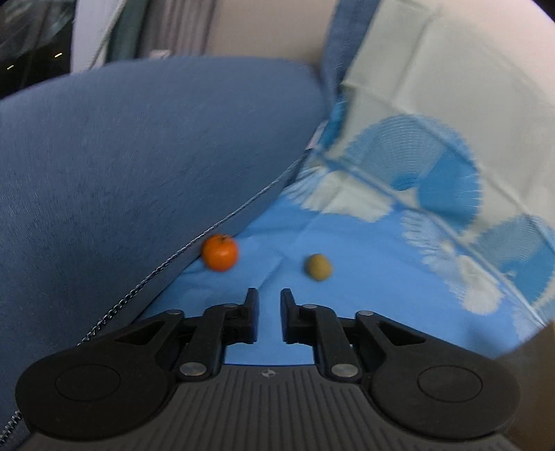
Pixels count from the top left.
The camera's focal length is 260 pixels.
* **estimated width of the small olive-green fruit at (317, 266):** 1.1 inches
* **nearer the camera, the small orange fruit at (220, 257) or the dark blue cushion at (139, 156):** The dark blue cushion
